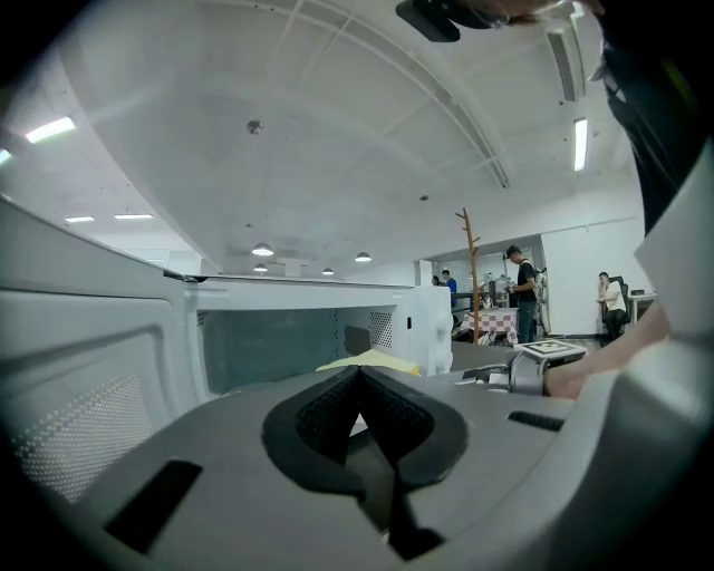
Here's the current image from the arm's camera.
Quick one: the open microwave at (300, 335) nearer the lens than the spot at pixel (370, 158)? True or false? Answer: true
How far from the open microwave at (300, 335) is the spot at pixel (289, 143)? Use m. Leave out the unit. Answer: 3.17
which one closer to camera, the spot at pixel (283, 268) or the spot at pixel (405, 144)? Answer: spot at pixel (405, 144)
